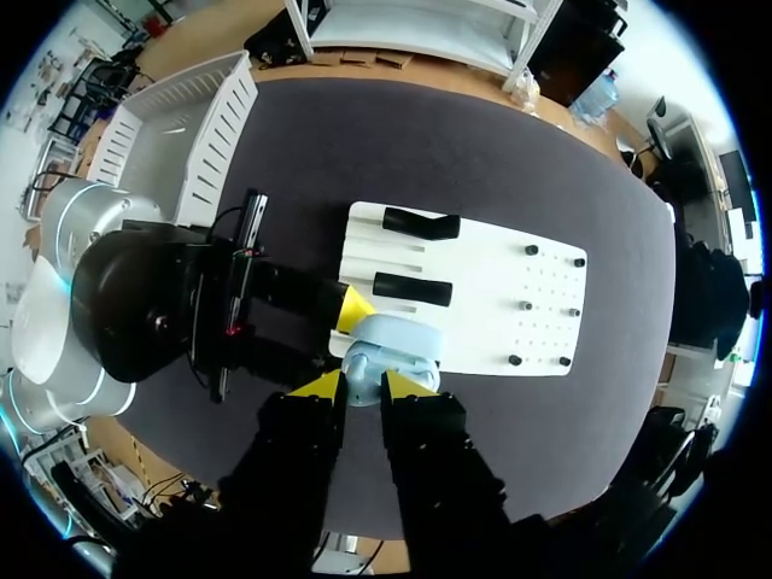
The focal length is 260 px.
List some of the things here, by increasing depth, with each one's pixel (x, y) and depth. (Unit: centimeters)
- black cylindrical handle: [438, 293], 21.2 cm
- black cylindrical handle: [395, 220], 22.3 cm
- white pegboard: [516, 308], 24.1 cm

